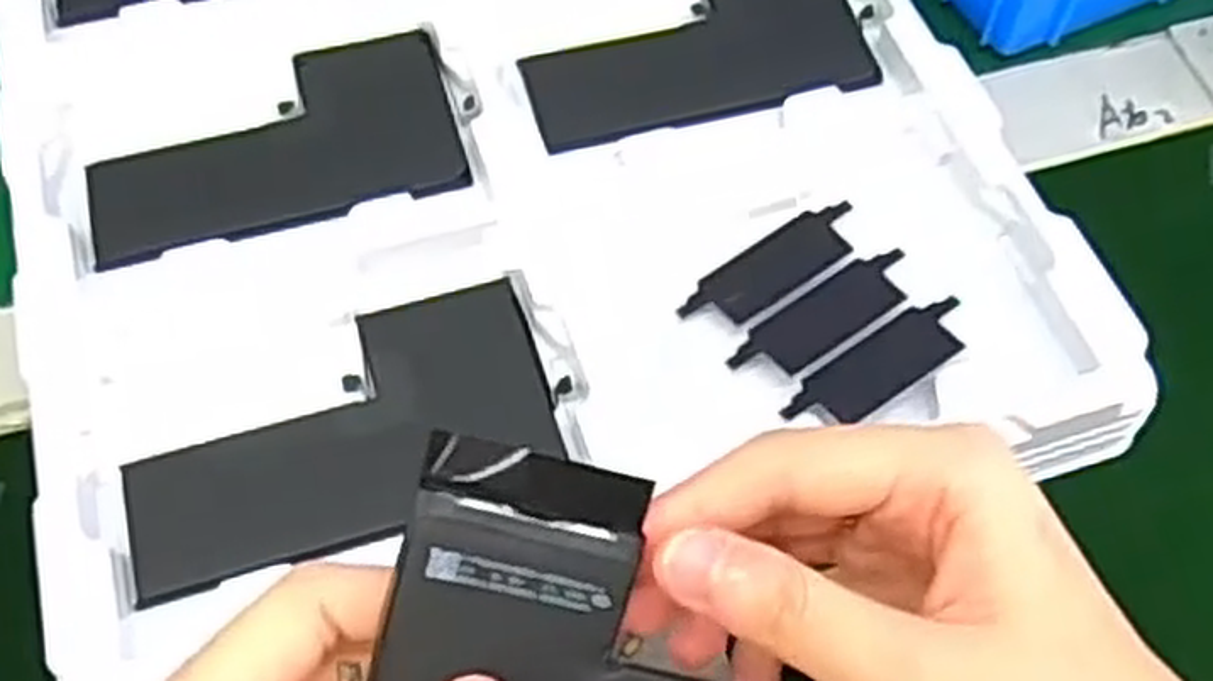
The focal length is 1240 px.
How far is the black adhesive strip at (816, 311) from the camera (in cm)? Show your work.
Edge pixels: (730, 367), (903, 253)
Actual size ≈ 5.5 cm
Size in the image = √((903 − 730)² + (367 − 253)²) = 207 px
Distance from the camera = focal length × actual size / size in the image = 1240 × 5.5 / 207 = 32.9 cm
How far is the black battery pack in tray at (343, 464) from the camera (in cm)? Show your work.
Edge pixels: (126, 512), (545, 373)
Actual size ≈ 11.2 cm
Size in the image = √((545 − 126)² + (512 − 373)²) = 441 px
Distance from the camera = focal length × actual size / size in the image = 1240 × 11.2 / 441 = 31.5 cm
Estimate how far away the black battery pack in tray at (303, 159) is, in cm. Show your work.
Edge pixels: (86, 186), (449, 101)
Actual size ≈ 10.9 cm
Size in the image = √((449 − 86)² + (186 − 101)²) = 373 px
Distance from the camera = focal length × actual size / size in the image = 1240 × 10.9 / 373 = 36.2 cm
